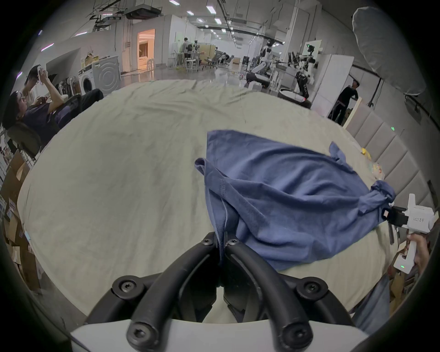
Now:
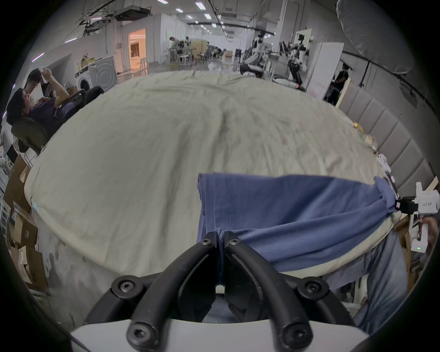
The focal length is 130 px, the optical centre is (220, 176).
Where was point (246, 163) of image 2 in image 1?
hidden
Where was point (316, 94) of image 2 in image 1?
[322, 110]
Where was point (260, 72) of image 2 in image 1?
[267, 82]
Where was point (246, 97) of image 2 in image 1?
[250, 127]
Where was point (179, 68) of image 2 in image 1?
[185, 73]
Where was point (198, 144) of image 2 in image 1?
[181, 217]
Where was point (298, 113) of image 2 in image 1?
[308, 147]
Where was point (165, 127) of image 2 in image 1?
[145, 179]
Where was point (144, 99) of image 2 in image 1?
[131, 122]
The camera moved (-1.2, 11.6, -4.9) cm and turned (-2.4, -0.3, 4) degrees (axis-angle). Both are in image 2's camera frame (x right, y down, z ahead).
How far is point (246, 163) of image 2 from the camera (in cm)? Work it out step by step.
In image 1: hidden, so can't triangulate
Depth ≈ 21.8 cm
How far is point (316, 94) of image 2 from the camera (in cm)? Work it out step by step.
In image 1: (322, 110)
Lens distortion: too large to triangulate
Depth ≈ 204.6 cm
